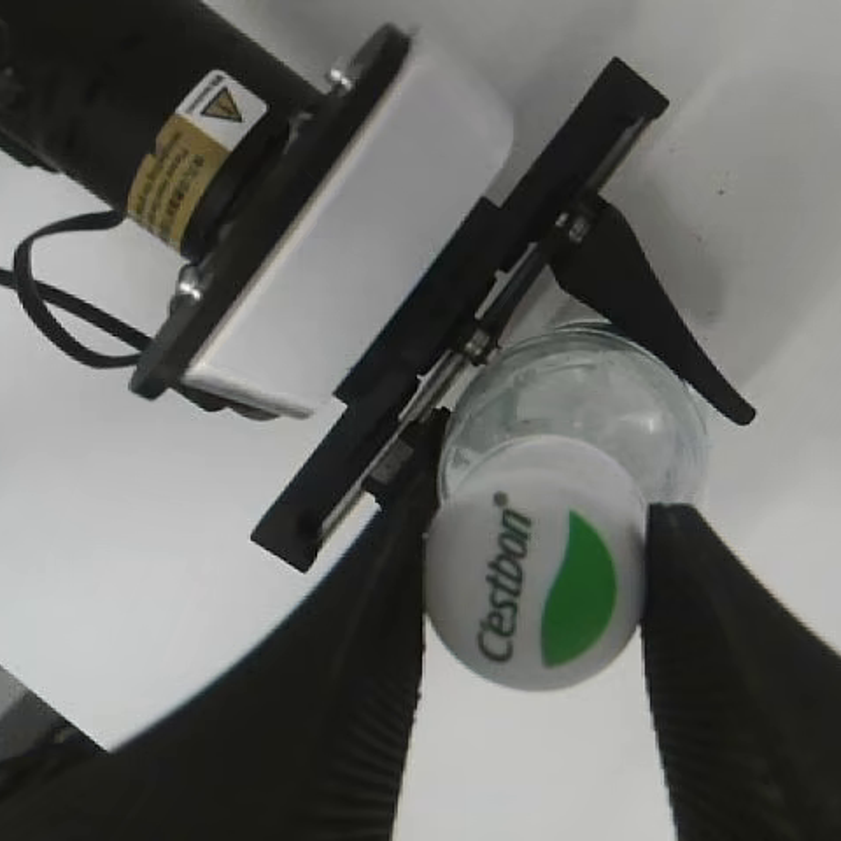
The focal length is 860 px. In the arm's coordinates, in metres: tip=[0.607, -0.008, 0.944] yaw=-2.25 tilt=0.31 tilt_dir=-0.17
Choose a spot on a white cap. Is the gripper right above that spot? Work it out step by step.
White cap: at (537, 587)
Where the gripper would land: (537, 568)
Error right in the image ≈ 0.003 m
Error up in the image ≈ 0.005 m, ignoring height (the point only appears below the landing spot because of the viewpoint)
Image right, in the arm's axes = (cos(yaw), sin(yaw)) = (cos(-2.25), sin(-2.25)) = (-0.628, -0.778)
Image up, in the arm's axes = (-sin(yaw), cos(yaw)) = (0.778, -0.628)
Move = error right * image right + error up * image up = 0.003 * (-0.628, -0.778) + 0.005 * (0.778, -0.628) = (0.002, -0.005) m
Target = tip + move = (0.607, -0.008) + (0.002, -0.005) = (0.609, -0.013) m
Length of the move = sqrt(0.002^2 + (-0.005)^2) = 0.005 m
Lined up (within 0.02 m)? 0.005 < 0.02, so yes
